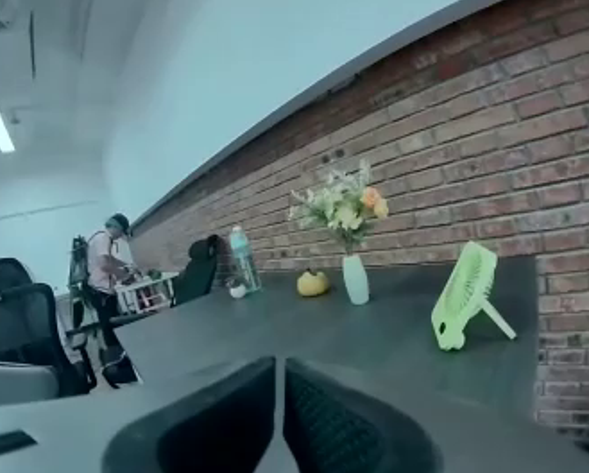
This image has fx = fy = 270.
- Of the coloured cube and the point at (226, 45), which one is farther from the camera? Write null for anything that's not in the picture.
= null
